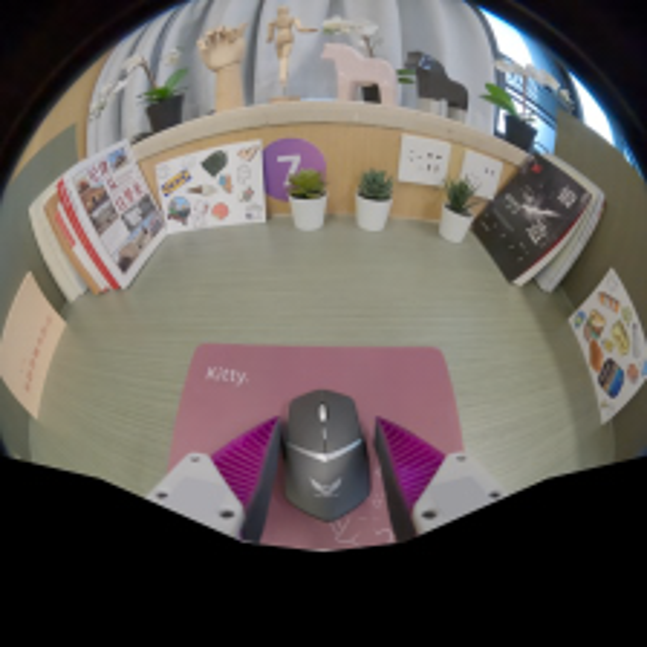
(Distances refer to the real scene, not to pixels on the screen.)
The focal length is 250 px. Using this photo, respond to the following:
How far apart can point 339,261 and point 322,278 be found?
4.4 centimetres

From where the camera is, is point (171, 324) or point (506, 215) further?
point (506, 215)

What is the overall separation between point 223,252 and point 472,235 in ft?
1.477

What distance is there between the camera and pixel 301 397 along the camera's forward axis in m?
0.196

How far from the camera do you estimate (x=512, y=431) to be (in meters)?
0.183

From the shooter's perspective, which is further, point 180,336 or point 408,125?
point 408,125

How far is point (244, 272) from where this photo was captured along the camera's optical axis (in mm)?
327

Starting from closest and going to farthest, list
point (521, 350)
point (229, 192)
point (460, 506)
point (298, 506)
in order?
1. point (460, 506)
2. point (298, 506)
3. point (521, 350)
4. point (229, 192)

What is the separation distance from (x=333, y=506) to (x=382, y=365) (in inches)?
5.56

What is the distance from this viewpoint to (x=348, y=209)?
41.8cm

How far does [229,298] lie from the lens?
297 mm

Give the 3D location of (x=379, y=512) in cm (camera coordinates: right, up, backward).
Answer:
(4.4, -14.9, -15.2)

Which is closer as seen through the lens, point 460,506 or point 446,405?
point 460,506

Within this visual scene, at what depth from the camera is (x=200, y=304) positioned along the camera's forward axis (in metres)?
0.292

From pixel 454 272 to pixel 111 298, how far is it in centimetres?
55.1

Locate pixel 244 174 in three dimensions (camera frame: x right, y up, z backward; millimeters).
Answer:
(-133, 246, -353)

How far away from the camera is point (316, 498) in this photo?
0.137m

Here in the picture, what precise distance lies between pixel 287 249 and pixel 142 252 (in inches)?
10.53

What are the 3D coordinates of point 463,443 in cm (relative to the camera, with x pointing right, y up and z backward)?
(12.7, -11.0, -18.5)

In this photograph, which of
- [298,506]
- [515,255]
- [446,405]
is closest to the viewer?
[298,506]

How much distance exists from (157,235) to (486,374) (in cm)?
56.5

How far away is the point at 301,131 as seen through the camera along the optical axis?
30.8 cm

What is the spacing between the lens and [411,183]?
0.372m
